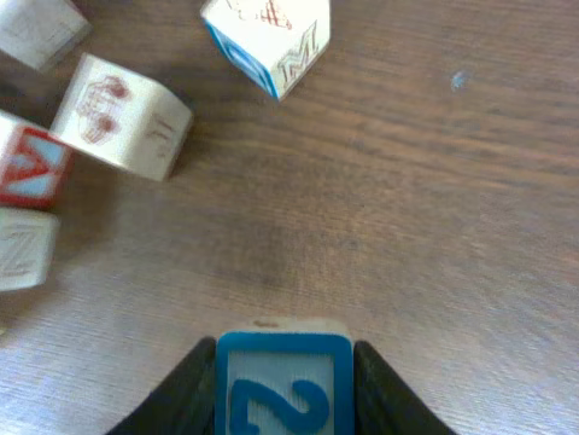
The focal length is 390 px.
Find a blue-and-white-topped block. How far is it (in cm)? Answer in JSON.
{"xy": [285, 358], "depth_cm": 7.8}
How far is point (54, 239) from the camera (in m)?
0.163
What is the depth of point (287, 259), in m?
0.150
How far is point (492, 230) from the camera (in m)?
0.141
